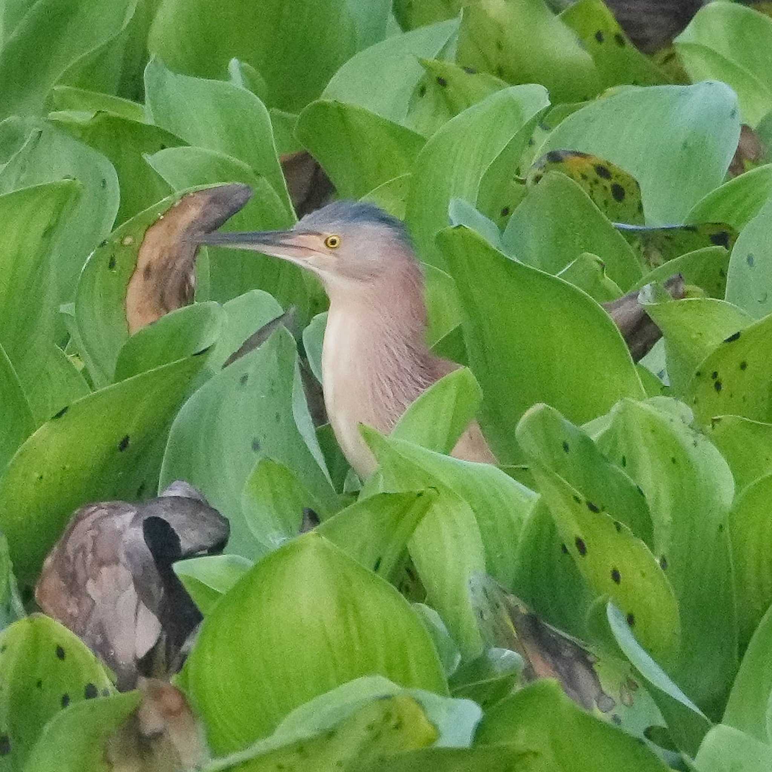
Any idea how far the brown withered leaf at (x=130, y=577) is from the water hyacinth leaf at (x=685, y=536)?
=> Just about 246 millimetres.
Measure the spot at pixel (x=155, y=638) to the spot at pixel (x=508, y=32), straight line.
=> Around 643 millimetres.
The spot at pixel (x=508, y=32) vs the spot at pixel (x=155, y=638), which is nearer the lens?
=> The spot at pixel (x=155, y=638) is nearer the lens.
